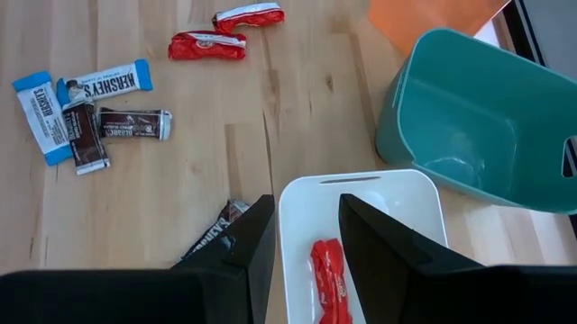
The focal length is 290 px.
> Would the white bin at (x=397, y=198) be on the left or right hand side of a person facing the camera head-on?
Left
> For the shortest reach from an image edge to the white bin at (x=397, y=198), should the arm enter from the right or left edge?
Right
